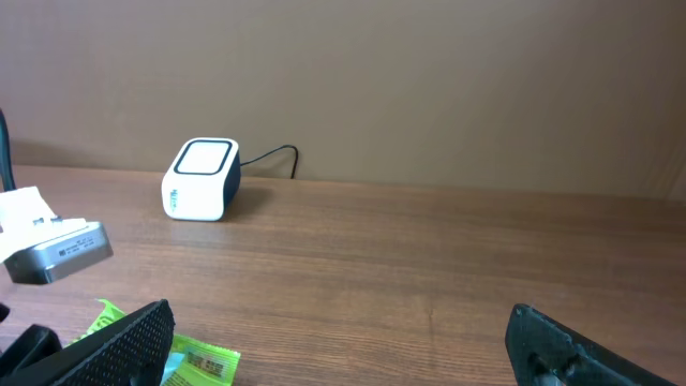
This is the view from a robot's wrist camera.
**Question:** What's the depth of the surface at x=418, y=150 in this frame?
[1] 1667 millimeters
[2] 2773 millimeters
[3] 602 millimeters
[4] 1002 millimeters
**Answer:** 3

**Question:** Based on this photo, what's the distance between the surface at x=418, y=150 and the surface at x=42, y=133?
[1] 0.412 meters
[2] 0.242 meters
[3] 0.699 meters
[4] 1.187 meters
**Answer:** 3

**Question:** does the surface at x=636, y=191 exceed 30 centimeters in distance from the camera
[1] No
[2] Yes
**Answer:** 2

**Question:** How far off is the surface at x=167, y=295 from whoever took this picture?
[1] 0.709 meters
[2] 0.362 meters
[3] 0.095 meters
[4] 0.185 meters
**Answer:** 2

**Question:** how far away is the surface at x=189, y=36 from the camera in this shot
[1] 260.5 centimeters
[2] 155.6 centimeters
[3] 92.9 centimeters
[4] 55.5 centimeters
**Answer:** 4

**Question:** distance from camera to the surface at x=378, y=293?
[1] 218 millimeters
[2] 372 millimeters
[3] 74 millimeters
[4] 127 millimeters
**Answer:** 2

